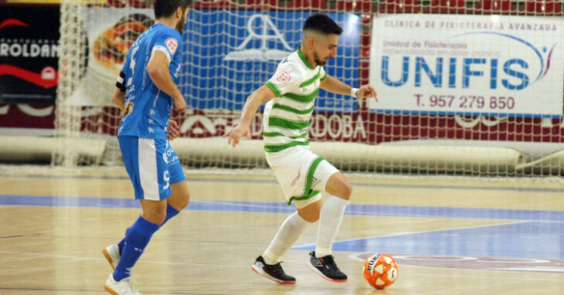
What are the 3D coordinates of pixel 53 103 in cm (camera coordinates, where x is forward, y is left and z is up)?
(3409, 436, 83)

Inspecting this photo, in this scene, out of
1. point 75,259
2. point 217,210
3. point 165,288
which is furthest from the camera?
point 217,210

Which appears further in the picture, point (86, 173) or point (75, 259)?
point (86, 173)

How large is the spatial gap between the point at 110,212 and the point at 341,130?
13326 mm

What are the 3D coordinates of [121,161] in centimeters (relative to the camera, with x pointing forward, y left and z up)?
(3437, 309, -28)

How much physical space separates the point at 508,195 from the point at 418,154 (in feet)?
20.3

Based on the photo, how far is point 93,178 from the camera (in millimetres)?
28812

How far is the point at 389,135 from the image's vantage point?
32344 mm

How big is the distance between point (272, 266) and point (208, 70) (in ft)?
72.1

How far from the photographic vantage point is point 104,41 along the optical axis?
33031 mm

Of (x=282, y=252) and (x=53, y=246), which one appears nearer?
(x=282, y=252)

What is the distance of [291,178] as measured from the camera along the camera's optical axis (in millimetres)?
11281

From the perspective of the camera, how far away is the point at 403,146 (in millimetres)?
31703

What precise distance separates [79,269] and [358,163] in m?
20.2

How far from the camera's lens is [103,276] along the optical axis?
1126 centimetres

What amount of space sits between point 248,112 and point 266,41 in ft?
71.1

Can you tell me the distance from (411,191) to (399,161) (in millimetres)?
5033

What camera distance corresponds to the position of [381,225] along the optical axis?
57.5 ft

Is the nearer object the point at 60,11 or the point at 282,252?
the point at 282,252

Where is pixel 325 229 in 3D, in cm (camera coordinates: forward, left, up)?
(1114, -27, -51)

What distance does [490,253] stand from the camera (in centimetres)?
1365

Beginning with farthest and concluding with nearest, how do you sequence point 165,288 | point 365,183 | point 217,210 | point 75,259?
point 365,183 → point 217,210 → point 75,259 → point 165,288

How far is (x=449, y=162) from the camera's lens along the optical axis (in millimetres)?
31375
